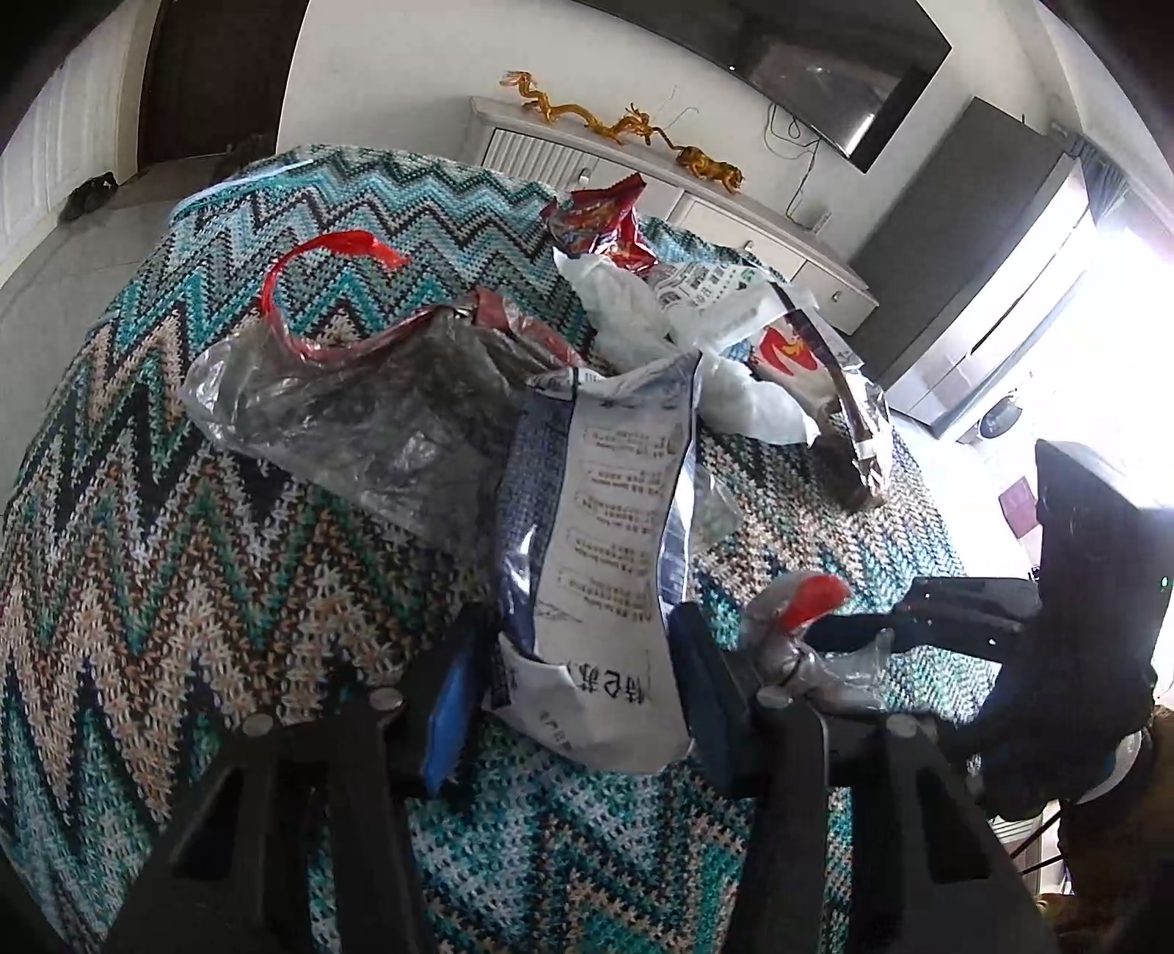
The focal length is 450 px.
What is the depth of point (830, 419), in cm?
23.0
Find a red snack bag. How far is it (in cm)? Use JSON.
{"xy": [610, 221], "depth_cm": 24.1}
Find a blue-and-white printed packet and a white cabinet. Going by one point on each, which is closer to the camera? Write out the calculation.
Blue-and-white printed packet: pixel (602, 558), depth ≈ 11.6 cm
White cabinet: pixel (661, 177), depth ≈ 103.5 cm
Compare the depths: 11.6 < 103.5
Closer to the camera: blue-and-white printed packet
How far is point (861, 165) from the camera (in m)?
1.178
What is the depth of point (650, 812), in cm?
10.7
